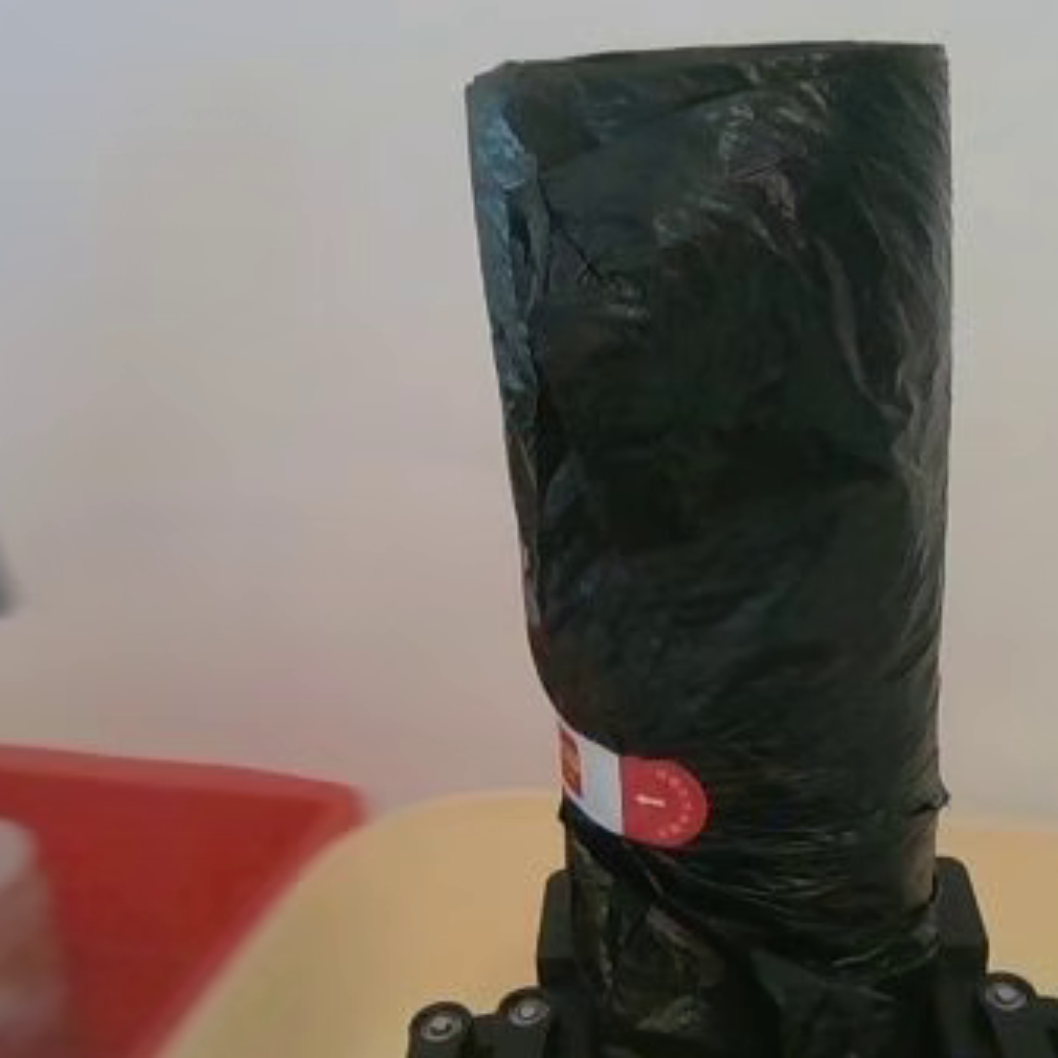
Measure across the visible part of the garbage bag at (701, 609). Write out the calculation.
Real size ≈ 4.3 cm
Edges: (529, 620), (939, 596)
Apparent size = √((939 − 529)² + (620 − 596)²) = 411 px
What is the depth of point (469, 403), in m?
0.427
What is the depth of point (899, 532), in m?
0.120
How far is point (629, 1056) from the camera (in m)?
0.150
